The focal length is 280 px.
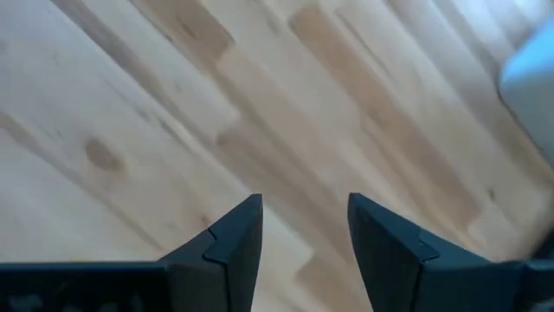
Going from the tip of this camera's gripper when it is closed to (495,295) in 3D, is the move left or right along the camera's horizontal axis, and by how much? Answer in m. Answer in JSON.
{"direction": "right", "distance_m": 0.021}

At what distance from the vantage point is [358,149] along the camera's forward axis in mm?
281

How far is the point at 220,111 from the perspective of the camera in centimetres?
25.3

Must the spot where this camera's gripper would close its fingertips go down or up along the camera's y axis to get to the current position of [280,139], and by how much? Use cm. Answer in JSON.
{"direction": "up", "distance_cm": 3.4}

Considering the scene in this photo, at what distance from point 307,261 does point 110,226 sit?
182 millimetres

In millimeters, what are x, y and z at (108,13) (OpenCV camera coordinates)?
(-145, -120, 232)

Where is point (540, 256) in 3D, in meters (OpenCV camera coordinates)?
(0.292, 0.112, 0.313)

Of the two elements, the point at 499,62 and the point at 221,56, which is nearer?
the point at 221,56

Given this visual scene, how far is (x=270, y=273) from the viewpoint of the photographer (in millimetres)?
269

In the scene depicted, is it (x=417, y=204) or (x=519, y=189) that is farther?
(x=519, y=189)

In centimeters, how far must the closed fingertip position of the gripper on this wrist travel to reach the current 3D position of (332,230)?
18.3

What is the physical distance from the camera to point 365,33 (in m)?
0.276

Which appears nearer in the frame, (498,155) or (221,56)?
(221,56)

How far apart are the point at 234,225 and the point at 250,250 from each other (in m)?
0.010

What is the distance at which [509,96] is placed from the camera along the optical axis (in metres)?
0.299

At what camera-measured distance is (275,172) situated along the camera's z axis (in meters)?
0.265

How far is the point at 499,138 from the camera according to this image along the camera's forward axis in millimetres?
314

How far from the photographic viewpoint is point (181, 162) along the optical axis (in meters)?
0.248

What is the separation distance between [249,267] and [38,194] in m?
0.241

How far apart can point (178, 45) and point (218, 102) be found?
5.9cm

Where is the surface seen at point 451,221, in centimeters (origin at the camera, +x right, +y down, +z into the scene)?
(18.7, 7.1, 30.6)

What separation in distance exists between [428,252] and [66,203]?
0.274m

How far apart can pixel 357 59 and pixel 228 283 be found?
0.863 ft

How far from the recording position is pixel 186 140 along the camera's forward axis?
0.249 m

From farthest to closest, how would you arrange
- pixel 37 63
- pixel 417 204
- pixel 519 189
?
pixel 519 189
pixel 417 204
pixel 37 63

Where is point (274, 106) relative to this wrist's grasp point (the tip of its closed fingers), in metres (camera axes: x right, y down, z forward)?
(-0.017, -0.066, 0.153)

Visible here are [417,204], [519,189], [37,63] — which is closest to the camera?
[37,63]
